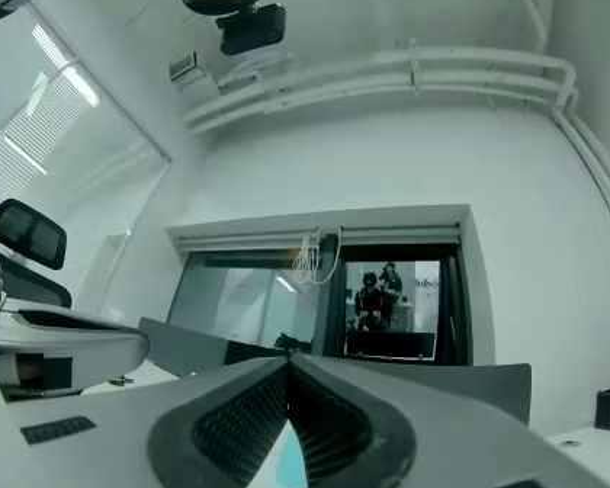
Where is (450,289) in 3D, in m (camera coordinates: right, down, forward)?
(0.853, 0.261, 1.149)

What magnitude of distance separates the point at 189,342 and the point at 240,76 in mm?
2088

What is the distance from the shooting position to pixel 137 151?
144.4 centimetres

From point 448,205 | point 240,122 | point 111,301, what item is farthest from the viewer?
point 240,122

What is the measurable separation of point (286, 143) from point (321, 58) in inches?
31.48

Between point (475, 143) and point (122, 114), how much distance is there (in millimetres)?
2580

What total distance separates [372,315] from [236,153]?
188.4cm

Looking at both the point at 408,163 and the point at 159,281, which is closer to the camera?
the point at 408,163

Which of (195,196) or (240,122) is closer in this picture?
(195,196)

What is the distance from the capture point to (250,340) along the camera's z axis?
69.33 inches

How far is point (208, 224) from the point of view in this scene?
1.533 m

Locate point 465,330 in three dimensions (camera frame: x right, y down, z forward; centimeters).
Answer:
(82.0, 43.1, 94.4)

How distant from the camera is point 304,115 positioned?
6.208 feet

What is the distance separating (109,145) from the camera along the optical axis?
1235 mm

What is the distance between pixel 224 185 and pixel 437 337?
192.9 cm

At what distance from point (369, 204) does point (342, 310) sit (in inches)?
26.85

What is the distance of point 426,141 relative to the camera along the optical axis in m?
1.288

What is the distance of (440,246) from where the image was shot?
122.7cm

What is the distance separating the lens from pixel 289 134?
1.787 m

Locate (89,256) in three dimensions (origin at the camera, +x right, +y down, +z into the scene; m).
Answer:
(-1.475, 0.078, 1.113)

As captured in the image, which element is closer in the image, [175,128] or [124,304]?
[124,304]

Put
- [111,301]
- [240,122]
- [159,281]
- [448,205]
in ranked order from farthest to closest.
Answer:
1. [240,122]
2. [159,281]
3. [111,301]
4. [448,205]

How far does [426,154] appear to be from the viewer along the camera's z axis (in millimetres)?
1234
